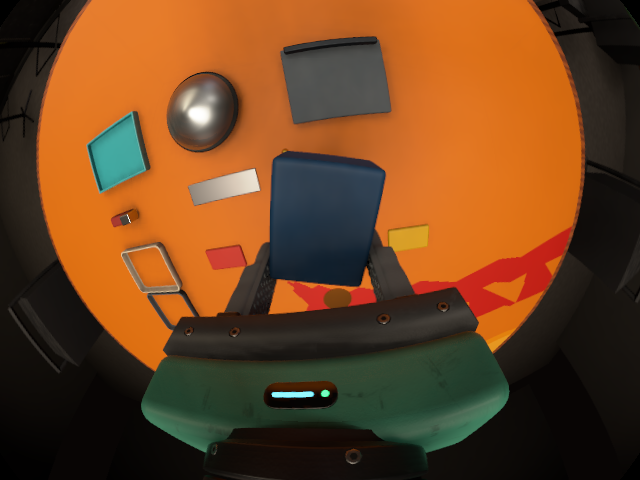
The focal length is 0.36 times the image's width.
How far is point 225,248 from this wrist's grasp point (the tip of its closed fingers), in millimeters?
195

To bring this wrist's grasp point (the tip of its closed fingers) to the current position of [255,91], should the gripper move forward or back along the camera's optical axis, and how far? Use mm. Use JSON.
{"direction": "forward", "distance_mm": 52}

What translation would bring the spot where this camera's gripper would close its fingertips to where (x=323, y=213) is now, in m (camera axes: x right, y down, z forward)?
(0.002, -0.018, -0.052)

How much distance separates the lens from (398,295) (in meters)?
0.093

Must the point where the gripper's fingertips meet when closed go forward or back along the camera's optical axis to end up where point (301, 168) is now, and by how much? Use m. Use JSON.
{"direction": "back", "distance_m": 0.062}

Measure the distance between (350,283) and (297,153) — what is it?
79mm

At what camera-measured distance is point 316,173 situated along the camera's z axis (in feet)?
0.340

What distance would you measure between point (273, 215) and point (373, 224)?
5.1cm

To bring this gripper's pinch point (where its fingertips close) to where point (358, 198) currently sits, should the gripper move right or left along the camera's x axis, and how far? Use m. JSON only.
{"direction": "right", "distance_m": 0.019}

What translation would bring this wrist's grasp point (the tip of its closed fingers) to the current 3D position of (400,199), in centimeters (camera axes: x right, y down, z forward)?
(10.2, -5.6, 11.2)

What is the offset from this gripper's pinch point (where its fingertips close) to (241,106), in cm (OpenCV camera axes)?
(-9.0, -15.8, 6.0)

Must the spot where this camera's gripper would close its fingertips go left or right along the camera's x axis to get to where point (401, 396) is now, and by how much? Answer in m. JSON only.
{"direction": "right", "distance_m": 0.020}

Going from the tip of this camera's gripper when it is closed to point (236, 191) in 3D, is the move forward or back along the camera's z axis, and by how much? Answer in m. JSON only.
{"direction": "forward", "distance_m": 0.106}

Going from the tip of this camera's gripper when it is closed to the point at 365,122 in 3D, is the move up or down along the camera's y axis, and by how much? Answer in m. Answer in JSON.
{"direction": "up", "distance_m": 0.137}

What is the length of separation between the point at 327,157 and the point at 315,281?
69mm

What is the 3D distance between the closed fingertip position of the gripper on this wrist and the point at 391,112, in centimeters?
18.2

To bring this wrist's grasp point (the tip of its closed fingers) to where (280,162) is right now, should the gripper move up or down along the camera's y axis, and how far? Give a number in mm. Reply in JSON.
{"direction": "up", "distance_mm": 41}

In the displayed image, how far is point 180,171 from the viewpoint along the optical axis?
0.258 m

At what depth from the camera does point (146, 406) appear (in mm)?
44

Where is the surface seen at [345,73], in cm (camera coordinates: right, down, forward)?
(2.7, -17.8, 20.2)
